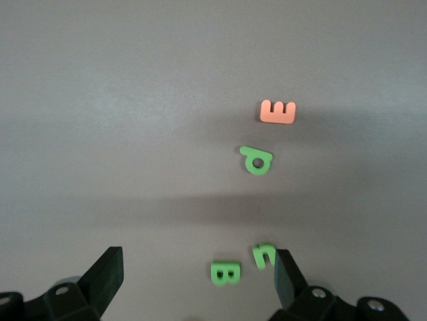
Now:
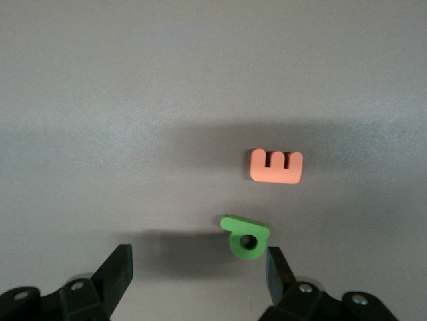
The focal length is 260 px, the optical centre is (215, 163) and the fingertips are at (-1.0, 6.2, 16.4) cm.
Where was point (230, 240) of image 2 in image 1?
[246, 162]
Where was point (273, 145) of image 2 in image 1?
[276, 97]
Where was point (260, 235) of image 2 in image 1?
[266, 158]
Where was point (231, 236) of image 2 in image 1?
[247, 159]
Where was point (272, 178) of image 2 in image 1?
[275, 119]
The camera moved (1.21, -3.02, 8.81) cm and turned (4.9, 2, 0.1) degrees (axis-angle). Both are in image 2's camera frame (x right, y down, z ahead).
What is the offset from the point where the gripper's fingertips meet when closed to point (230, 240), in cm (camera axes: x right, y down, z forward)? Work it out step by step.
In image 1: (246, 162)
Lens distortion: small
With the camera's turn undone = (246, 162) rotated by (-4.9, -2, -0.1) degrees = (237, 184)
Disparity in y = 184 - 240 = -56 px
Pixels from centre = 184 - 163 = 21 px
Depth = (focal length × move down - pixels from centre × move ahead) / disparity = (260 × (-3.02) - 21 × 8.81) / (-56) = (-785.2 - 185.01) / (-56) = -970.21 / (-56) = 17.3 cm
Right of the camera = (x - centre x) × depth / focal length = (230 - 215) × 17.3 / 260 = 1.0 cm
Down from the camera = (y - centre y) × depth / focal length = (240 - 163) × 17.3 / 260 = 5.1 cm
From the fingertips = (right, down, depth) - fingertips = (1.0, 5.1, 17.3) - (-1.0, 6.2, 16.4) = (2.0, -1.1, 0.9) cm
Between the fingers? maybe
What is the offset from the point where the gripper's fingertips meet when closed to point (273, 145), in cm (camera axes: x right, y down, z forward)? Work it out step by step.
In image 1: (276, 97)
Lens distortion: small
With the camera's turn undone = (276, 97) rotated by (-4.9, -2, -0.1) degrees = (265, 121)
Disparity in y = 121 - 145 = -24 px
Pixels from centre = 121 - 163 = -42 px
Depth = (focal length × move down - pixels from centre × move ahead) / disparity = (260 × (-3.02) - (-42) × 8.81) / (-24) = (-785.2 - (-370.02)) / (-24) = -415.18 / (-24) = 17.3 cm
Right of the camera = (x - centre x) × depth / focal length = (273 - 215) × 17.3 / 260 = 3.9 cm
Down from the camera = (y - centre y) × depth / focal length = (145 - 163) × 17.3 / 260 = -1.2 cm
From the fingertips = (right, down, depth) - fingertips = (3.9, -1.2, 17.3) - (-1.0, 6.2, 16.4) = (4.9, -7.4, 0.9) cm
Between the fingers? no
